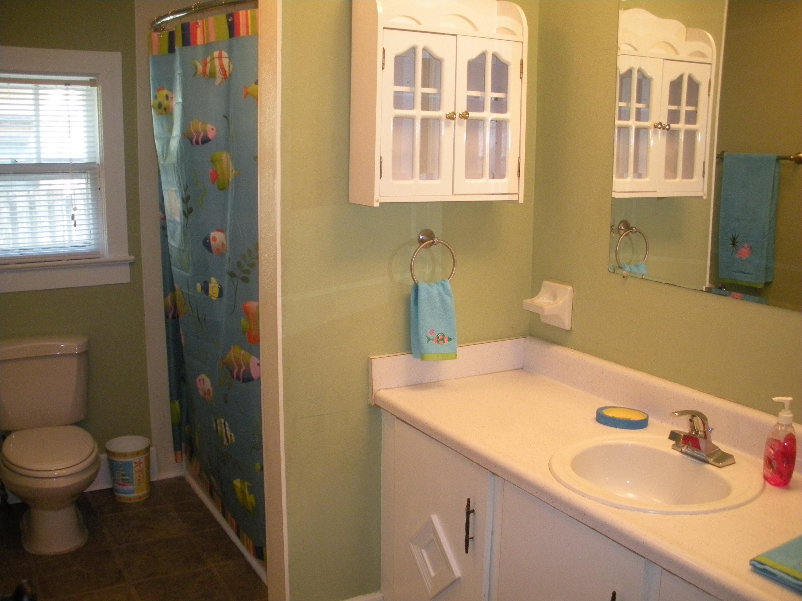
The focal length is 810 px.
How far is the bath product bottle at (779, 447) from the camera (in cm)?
169.5
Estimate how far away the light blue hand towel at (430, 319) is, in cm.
236.2
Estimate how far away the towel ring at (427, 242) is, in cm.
234.4
